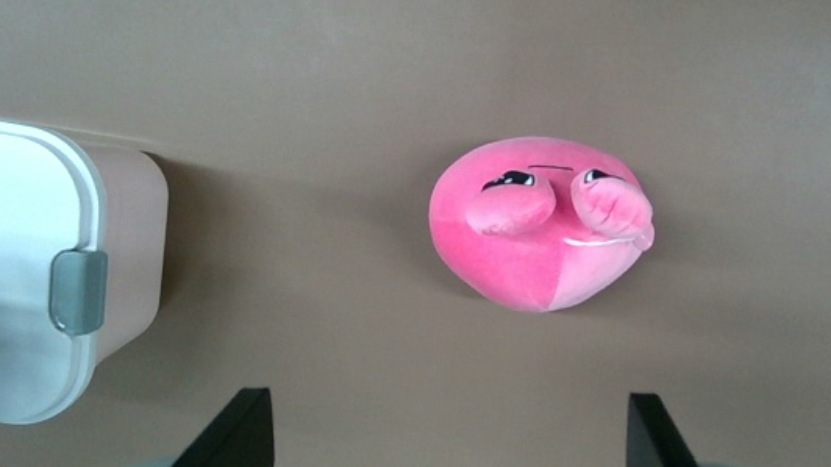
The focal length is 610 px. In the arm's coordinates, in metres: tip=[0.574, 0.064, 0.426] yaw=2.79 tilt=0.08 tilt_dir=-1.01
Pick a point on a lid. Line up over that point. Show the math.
Lid: pixel (49, 200)
Going straight down, the gripper lands at: (501, 243)
Gap right in the picture: about -0.336 m
Gap up in the picture: about 0.036 m
Picture right, in the arm's axes = (cos(yaw), sin(yaw)) = (cos(2.79), sin(2.79)) = (-0.939, 0.344)
Picture up, in the arm's axes = (-sin(yaw), cos(yaw)) = (-0.344, -0.939)
Move = gap right * picture right + gap up * picture up = -0.336 * (-0.939, 0.344) + 0.036 * (-0.344, -0.939) = (0.303, -0.149) m
New position = tip + move = (0.574, 0.064) + (0.303, -0.149) = (0.877, -0.085) m
Length of the move = sqrt(0.303^2 + (-0.149)^2) = 0.338 m
Lined up to begin with (within 0.02 m)? 0.338 >= 0.02, so no
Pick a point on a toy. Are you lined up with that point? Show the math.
Toy: pixel (539, 217)
Going straight down, the gripper lands at: (501, 243)
Gap right in the picture: about 0.027 m
Gap up in the picture: about 0.024 m
Picture right, in the arm's axes = (cos(yaw), sin(yaw)) = (cos(2.79), sin(2.79)) = (-0.939, 0.344)
Picture up, in the arm's axes = (-sin(yaw), cos(yaw)) = (-0.344, -0.939)
Move = gap right * picture right + gap up * picture up = 0.027 * (-0.939, 0.344) + 0.024 * (-0.344, -0.939) = (-0.034, -0.013) m
New position = tip + move = (0.574, 0.064) + (-0.034, -0.013) = (0.540, 0.051) m
Length of the move = sqrt((-0.034)^2 + (-0.013)^2) = 0.036 m
Lined up (within 0.02 m)? 0.036 >= 0.02, so no
